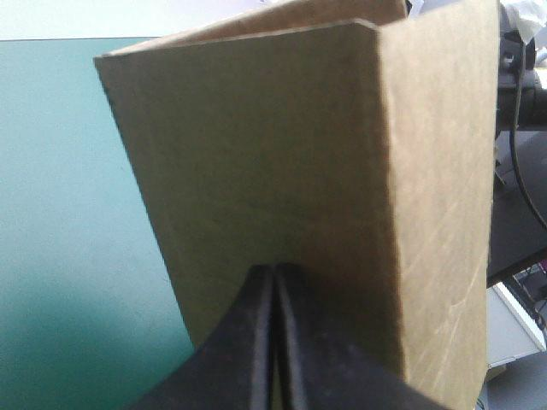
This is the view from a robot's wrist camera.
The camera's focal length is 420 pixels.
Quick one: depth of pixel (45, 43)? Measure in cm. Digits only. 58.7
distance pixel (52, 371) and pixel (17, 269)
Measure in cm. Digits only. 9.9
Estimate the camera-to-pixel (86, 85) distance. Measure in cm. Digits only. 59.4
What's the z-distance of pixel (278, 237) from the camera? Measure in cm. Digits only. 11.8
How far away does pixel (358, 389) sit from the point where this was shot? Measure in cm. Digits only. 6.2
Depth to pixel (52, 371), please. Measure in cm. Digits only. 37.1
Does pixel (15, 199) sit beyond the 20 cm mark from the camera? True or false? true
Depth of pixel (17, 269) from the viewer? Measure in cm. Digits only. 39.9
